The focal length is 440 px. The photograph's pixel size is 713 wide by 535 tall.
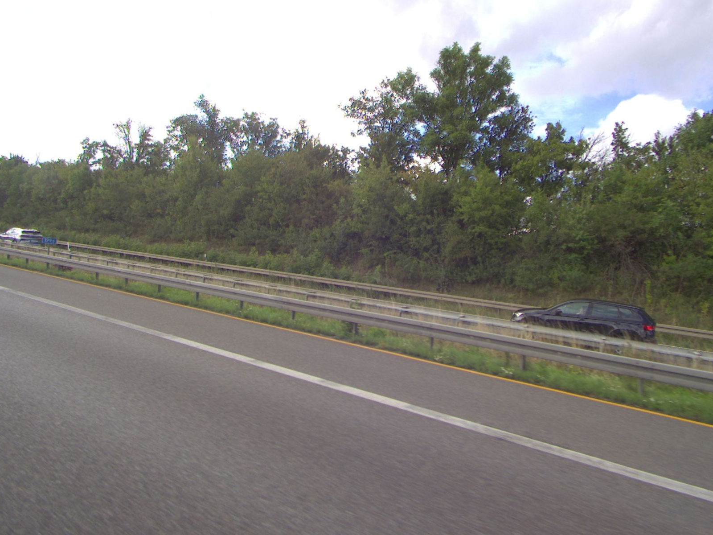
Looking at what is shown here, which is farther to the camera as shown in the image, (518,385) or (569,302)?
(569,302)

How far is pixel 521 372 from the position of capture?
853 cm

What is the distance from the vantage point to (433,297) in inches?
939

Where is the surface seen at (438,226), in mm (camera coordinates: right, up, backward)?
(5277, 2499, -28251)

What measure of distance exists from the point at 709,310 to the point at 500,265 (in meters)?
9.72

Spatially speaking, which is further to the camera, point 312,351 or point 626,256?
point 626,256

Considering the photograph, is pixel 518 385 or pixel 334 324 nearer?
pixel 518 385

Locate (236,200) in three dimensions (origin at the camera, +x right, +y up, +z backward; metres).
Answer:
(-10.17, 5.48, -37.49)

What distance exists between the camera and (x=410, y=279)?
1071 inches

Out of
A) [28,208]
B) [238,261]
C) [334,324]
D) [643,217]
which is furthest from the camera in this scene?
[28,208]

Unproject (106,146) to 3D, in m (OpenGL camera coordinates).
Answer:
(-32.09, 14.82, -56.67)

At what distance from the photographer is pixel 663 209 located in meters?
22.0

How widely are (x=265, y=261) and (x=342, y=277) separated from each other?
22.7 feet

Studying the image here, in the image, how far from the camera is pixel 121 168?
50685mm

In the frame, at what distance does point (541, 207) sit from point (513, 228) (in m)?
4.09

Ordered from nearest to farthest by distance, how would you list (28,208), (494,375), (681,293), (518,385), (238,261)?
(518,385)
(494,375)
(681,293)
(238,261)
(28,208)

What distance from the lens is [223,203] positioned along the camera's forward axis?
1542 inches

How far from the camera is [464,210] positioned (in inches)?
1012

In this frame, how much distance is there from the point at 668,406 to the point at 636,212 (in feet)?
61.6

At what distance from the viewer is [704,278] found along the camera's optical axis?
21.7 m

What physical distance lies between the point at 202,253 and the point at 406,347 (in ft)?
93.0

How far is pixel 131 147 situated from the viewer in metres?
58.0

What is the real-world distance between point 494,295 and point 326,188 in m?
17.0
